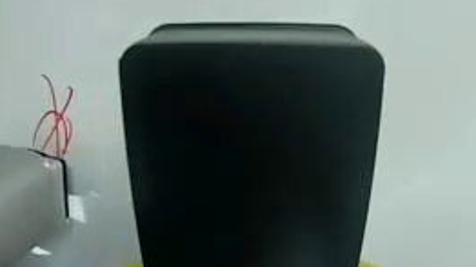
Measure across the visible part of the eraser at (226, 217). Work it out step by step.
Actual size ~ 5.0 cm
Edge pixels: (135, 217), (366, 217)
Size in pixels = 366 - 135 = 231 px
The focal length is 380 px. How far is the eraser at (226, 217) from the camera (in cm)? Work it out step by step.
Distance from the camera = focal length * actual size / size in pixels = 380 * 5.0 / 231 = 8.2 cm
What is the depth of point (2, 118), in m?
0.209
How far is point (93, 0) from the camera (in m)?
0.189
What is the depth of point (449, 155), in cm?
18.8
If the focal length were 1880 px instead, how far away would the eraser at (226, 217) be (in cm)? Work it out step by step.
Distance from the camera = focal length * actual size / size in pixels = 1880 * 5.0 / 231 = 40.7 cm
